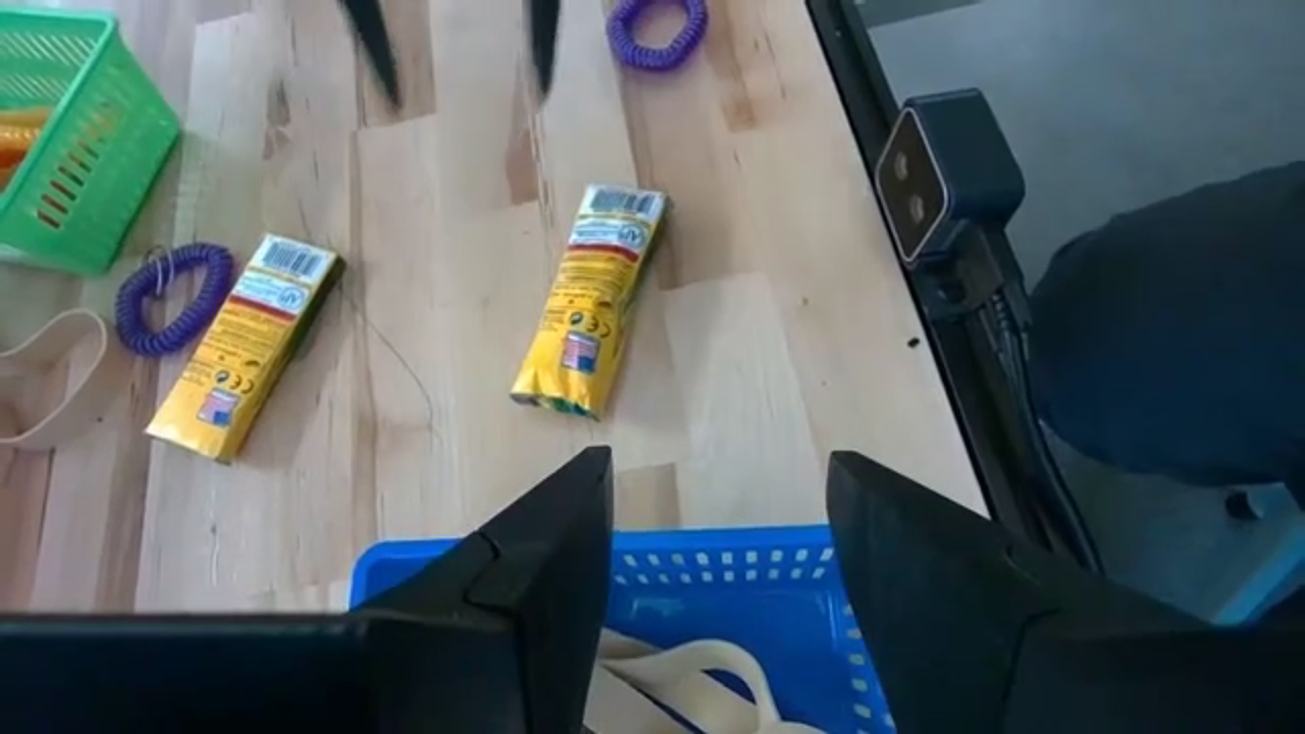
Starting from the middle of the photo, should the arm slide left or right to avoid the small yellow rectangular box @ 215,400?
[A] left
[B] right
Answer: [B] right
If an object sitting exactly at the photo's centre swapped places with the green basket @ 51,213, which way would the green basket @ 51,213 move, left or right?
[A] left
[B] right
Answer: [B] right
